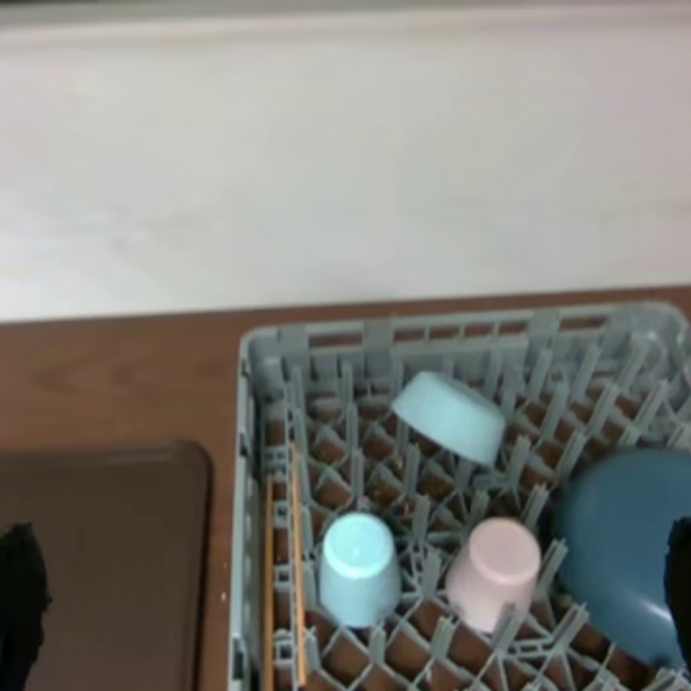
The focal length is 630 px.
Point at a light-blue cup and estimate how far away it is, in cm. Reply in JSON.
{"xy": [360, 581], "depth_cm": 49.3}
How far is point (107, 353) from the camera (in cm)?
80.4
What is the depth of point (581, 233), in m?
0.787
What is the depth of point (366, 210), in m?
0.746
